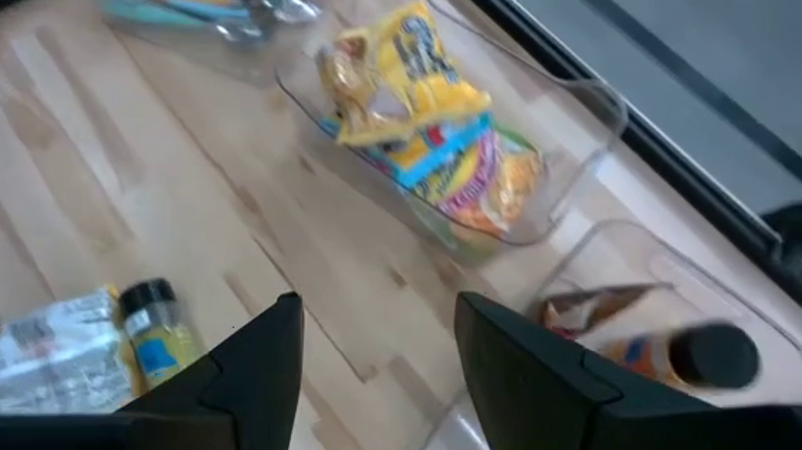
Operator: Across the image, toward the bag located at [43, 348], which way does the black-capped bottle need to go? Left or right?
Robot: Left
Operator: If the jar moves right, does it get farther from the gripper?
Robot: No
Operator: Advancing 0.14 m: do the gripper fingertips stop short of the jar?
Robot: Yes
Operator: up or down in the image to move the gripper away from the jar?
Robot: Up
